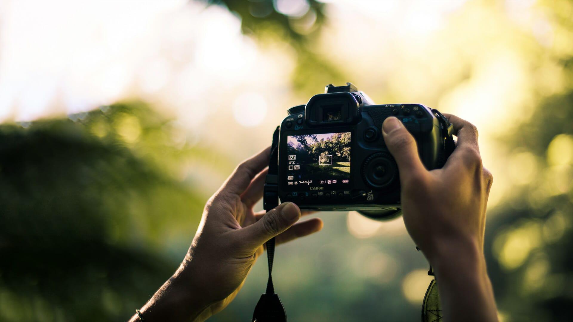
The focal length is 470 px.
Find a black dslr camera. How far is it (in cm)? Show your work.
Location: (349, 152)
Edge pixels: (270, 167), (451, 133)
Apparent size = √((451 − 270)² + (167 − 133)²) = 184 px
Physical size ≈ 14.5 cm
Depth = focal length × physical size / apparent size = 470 × 14.5 / 184 = 37.0 cm
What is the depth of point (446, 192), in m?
0.290
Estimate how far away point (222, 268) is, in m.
0.381
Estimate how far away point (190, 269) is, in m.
0.387
